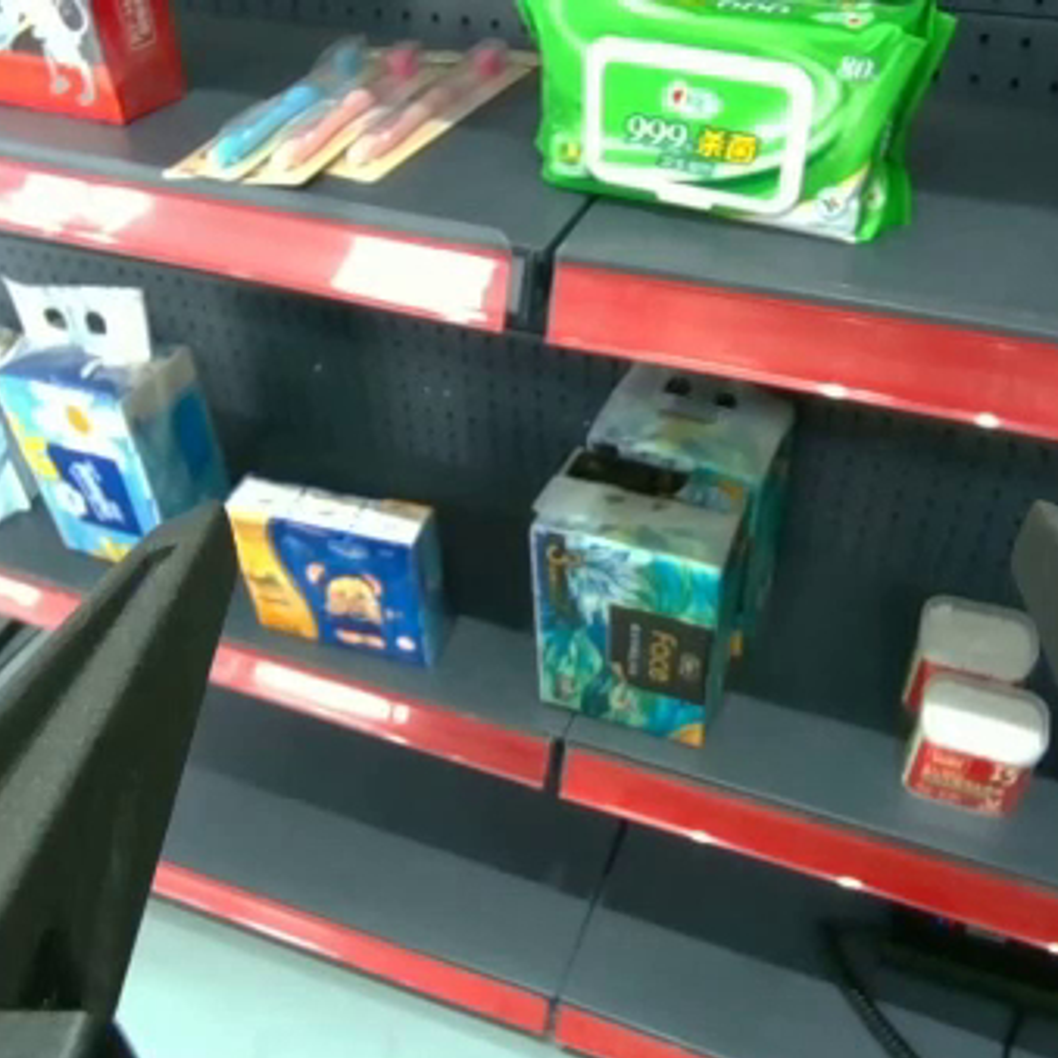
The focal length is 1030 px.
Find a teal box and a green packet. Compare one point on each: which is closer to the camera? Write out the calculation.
Teal box: at (107, 419), depth ≈ 78.3 cm
Green packet: at (725, 104), depth ≈ 48.7 cm
Comparison: 48.7 < 78.3
Closer to the camera: green packet
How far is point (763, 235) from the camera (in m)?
0.524
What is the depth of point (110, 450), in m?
0.804
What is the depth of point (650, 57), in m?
0.489
